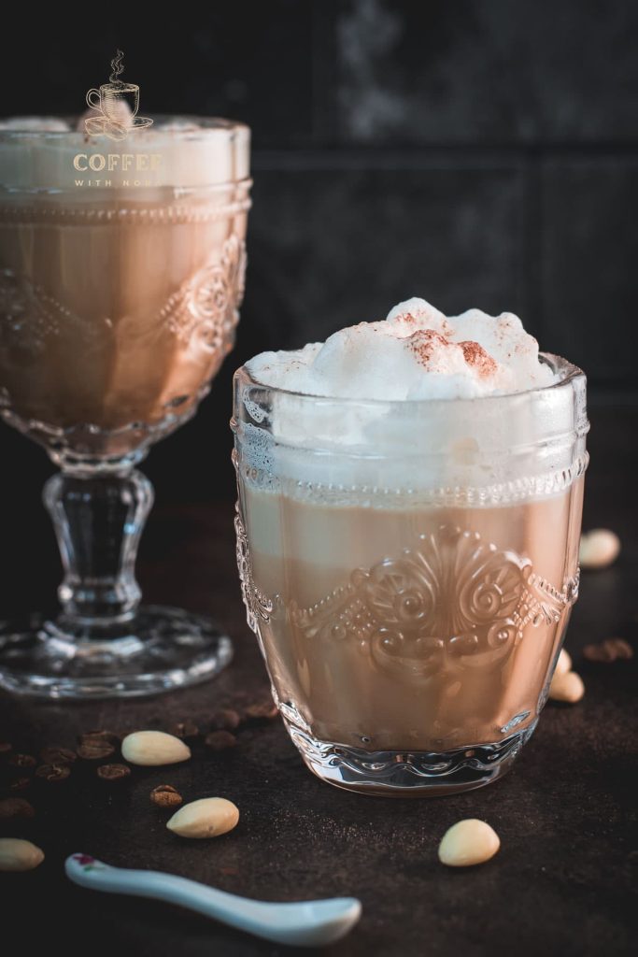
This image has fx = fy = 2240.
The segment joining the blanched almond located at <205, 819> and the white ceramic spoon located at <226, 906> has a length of four centimetres.
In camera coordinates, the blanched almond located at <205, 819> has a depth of fifty-four centimetres.
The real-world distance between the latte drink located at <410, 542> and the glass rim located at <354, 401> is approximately four centimetres.
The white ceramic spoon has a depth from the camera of fifty centimetres.
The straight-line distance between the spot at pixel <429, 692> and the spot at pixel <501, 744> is three centimetres.
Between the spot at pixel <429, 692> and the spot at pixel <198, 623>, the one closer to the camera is the spot at pixel <429, 692>.
